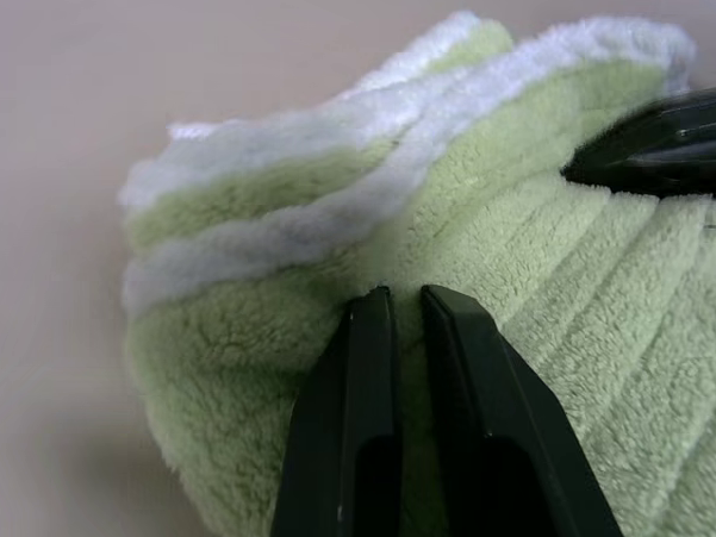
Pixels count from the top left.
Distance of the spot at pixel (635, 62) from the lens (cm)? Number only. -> 13.4
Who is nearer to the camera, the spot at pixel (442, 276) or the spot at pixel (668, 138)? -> spot at pixel (442, 276)
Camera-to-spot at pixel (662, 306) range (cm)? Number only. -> 9.9
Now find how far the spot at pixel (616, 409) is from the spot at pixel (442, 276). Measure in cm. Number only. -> 4.0
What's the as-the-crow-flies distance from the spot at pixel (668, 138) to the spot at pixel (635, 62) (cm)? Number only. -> 2.8
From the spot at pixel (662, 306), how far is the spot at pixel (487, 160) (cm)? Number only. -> 4.9
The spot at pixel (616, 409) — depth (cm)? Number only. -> 8.4
